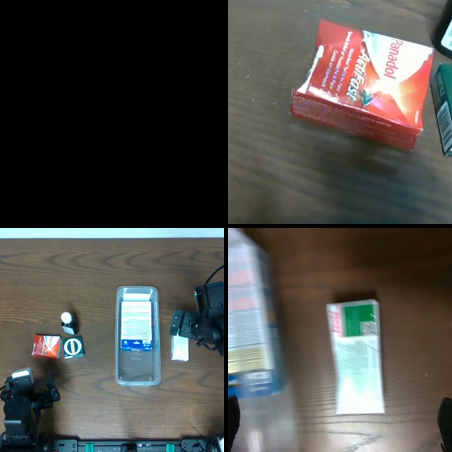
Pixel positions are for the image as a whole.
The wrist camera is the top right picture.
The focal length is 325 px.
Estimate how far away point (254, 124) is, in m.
0.222
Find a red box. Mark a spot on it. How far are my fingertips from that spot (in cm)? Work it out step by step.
Where the fingertips would meet: pixel (328, 207), depth ≈ 9.5 cm
Red box: pixel (366, 85), depth ≈ 20.9 cm
Ahead = object depth - fingertip depth = 20.9 - 9.5 = 11.4 cm
Right of the fingertips ≈ 2.3 cm
Down from the fingertips ≈ -3.9 cm
Total distance = √(ahead² + right² + down²) = √(11.4² + 2.3² + (-3.9)²) = 12.3 cm
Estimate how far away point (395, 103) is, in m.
0.206
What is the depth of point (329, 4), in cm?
29.6
